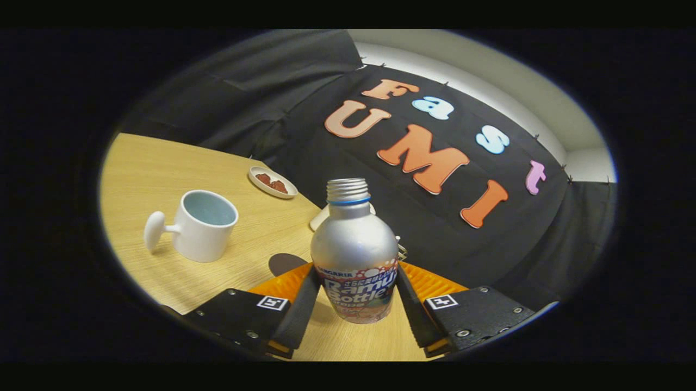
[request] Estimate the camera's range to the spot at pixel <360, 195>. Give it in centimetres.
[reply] 10.9cm
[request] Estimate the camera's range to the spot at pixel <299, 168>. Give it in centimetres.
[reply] 82.2cm
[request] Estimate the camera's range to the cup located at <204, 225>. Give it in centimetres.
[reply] 11.3cm
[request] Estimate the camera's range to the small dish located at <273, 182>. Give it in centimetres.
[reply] 55.5cm
